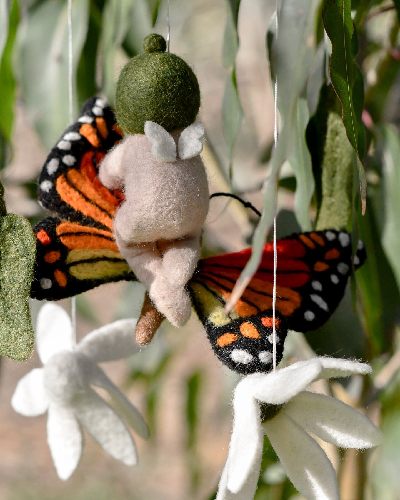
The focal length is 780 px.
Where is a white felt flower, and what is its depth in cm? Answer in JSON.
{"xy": [78, 391], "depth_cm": 32.0}
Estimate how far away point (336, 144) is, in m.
0.338
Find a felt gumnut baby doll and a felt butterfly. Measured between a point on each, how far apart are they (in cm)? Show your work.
Felt gumnut baby doll: pixel (159, 176), depth: about 26.5 cm
Felt butterfly: pixel (213, 277), depth: about 28.5 cm
Offset across the image: about 4.0 cm
Depth offset = 28.5 - 26.5 = 2.0 cm
Total distance = sqrt(offset across the image^2 + depth offset^2) = sqrt(4.0^2 + 2.0^2) = 4.5 cm
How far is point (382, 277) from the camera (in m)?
0.427
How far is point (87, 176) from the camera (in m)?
0.301
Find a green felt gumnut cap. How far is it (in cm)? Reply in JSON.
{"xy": [156, 90], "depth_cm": 26.7}
